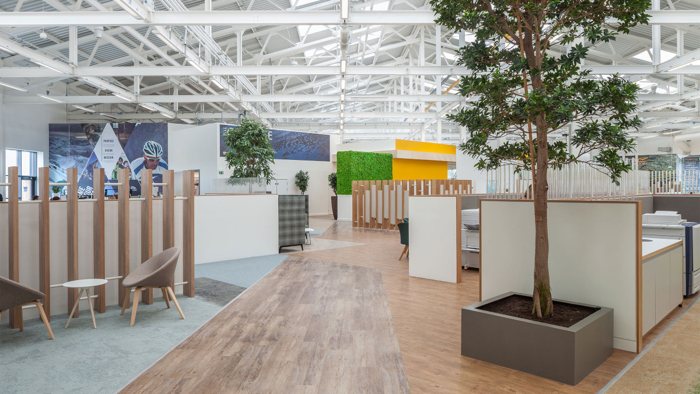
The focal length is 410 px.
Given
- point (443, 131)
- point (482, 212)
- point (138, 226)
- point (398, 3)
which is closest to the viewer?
point (482, 212)

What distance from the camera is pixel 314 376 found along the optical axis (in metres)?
2.70

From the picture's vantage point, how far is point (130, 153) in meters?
15.2

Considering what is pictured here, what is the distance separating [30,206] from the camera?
13.3ft

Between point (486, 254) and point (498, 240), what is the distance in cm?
20

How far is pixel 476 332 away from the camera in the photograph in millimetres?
2934

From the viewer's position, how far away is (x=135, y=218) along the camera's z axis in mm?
4703

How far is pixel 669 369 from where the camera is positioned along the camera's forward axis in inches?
109

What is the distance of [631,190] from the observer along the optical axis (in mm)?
4238

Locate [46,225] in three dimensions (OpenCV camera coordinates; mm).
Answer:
(-2912, 274, 3898)

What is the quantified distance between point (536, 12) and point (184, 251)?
430 cm

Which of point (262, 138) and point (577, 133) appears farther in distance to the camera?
point (262, 138)

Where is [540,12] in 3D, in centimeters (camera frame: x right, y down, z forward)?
(123, -119, 262)

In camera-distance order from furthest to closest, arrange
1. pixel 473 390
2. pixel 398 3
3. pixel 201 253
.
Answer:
pixel 398 3 → pixel 201 253 → pixel 473 390

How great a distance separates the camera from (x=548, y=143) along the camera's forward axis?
3.26 m

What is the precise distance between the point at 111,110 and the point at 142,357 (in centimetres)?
1712

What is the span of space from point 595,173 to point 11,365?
17.9 ft

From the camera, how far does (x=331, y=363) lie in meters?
2.89

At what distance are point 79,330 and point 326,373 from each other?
8.17ft

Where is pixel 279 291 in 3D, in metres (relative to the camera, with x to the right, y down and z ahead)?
(-0.87, 1.16, 4.99)

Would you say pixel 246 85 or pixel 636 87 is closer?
pixel 636 87

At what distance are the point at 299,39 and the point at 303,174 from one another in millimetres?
5537

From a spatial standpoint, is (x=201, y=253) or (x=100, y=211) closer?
(x=100, y=211)
